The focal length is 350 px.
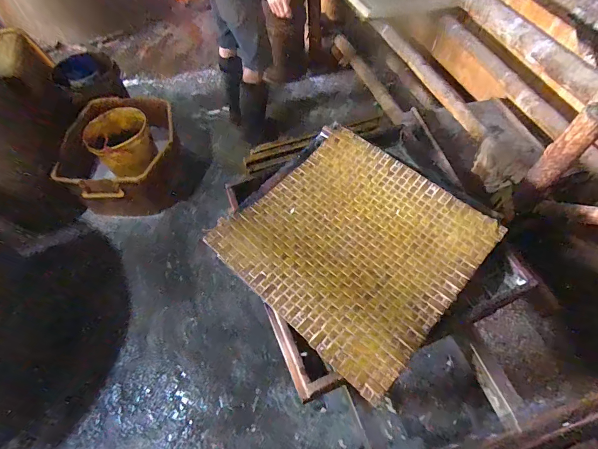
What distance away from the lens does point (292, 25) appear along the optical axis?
215.3 cm

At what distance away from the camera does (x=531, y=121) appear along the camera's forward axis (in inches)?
53.40

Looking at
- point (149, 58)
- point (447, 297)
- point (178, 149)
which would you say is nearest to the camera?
point (447, 297)

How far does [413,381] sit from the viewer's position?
1.337 metres

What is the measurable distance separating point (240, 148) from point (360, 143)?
1095mm

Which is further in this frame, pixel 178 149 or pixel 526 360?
pixel 178 149

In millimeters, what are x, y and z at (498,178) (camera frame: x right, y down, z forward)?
(664, -151, 1167)

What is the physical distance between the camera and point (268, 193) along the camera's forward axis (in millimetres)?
913

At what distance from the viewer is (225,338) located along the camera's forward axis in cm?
141.0

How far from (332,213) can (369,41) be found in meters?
1.844

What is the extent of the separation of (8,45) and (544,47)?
8.080ft

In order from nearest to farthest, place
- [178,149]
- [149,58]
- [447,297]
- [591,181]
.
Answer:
[447,297] → [591,181] → [178,149] → [149,58]

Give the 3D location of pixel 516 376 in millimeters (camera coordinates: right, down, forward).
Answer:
(832, 585, 1343)

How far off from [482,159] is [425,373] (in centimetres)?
82.1

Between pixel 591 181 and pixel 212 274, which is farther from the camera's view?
pixel 212 274

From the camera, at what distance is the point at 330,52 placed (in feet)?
7.710

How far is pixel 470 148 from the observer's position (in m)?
1.439

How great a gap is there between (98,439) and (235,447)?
0.470 m

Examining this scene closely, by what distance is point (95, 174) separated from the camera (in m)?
1.818

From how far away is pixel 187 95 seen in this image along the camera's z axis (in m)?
2.358

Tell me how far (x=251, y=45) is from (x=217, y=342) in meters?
1.306

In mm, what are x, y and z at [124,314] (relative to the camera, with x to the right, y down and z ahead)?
(-737, 380, 1485)

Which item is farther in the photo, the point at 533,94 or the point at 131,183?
the point at 131,183
